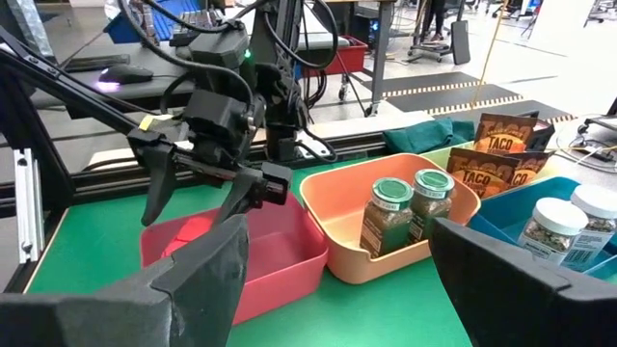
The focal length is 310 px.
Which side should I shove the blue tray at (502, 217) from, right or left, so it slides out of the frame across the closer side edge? left
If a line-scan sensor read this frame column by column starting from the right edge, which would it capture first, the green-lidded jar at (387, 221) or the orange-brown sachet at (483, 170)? the orange-brown sachet
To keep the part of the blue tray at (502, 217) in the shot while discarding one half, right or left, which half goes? left
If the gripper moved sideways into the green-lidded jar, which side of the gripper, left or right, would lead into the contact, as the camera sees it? right
